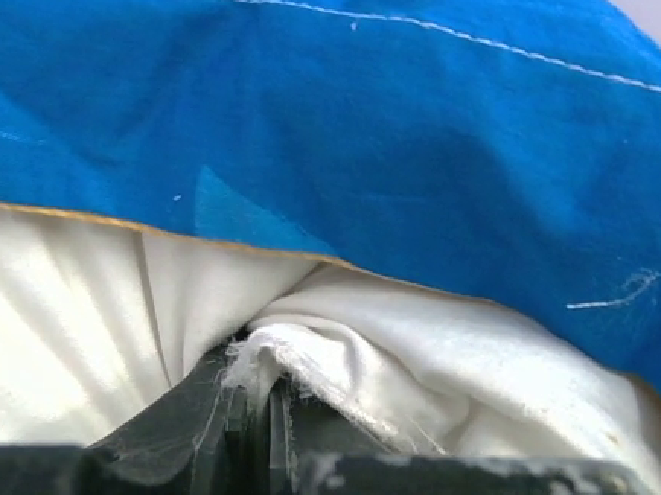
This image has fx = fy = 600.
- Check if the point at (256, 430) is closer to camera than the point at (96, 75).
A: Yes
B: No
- A: Yes
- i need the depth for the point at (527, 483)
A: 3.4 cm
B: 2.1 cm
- A: 3.4 cm
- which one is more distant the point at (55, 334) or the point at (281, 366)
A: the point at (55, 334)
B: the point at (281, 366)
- A: the point at (55, 334)
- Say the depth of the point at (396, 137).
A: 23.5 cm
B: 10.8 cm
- B: 10.8 cm
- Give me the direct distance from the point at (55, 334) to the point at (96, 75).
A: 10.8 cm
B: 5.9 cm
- B: 5.9 cm
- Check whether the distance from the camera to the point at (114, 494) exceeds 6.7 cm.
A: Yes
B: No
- B: No
